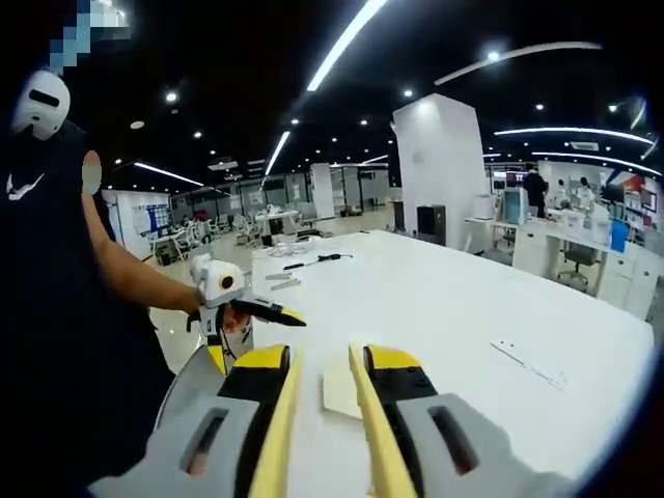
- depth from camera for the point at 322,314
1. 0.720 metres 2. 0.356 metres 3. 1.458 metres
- 1
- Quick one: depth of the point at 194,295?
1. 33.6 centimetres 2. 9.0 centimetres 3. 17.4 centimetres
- 1
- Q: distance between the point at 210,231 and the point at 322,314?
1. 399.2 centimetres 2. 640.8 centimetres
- 2
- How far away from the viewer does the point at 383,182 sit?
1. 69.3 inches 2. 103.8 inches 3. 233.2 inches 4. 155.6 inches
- 3
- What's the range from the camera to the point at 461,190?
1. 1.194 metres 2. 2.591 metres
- 2
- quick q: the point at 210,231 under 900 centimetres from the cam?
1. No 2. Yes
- 2
